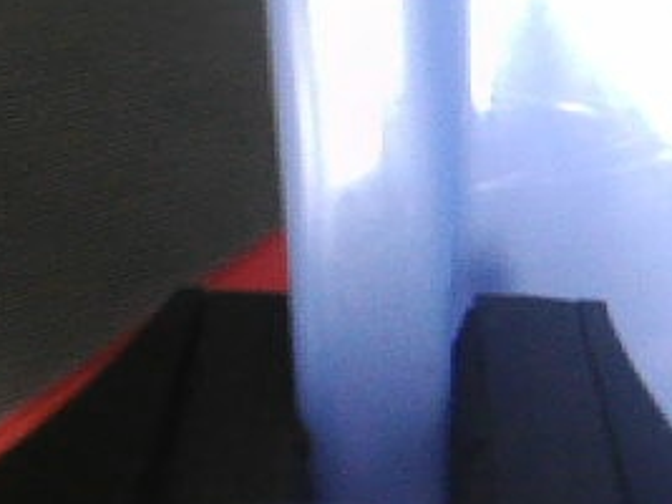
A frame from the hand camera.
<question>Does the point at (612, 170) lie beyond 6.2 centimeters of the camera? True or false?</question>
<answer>true</answer>
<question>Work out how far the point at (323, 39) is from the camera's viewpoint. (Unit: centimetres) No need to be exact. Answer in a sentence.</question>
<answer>The estimated depth of the point at (323, 39) from the camera is 10 centimeters.</answer>
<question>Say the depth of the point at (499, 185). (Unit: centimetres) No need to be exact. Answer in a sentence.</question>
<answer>Seen from the camera, the point at (499, 185) lies at a depth of 14 centimeters.</answer>
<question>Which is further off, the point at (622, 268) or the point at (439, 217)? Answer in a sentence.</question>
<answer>From the camera's viewpoint, the farther of the point at (622, 268) and the point at (439, 217) is the point at (622, 268).</answer>
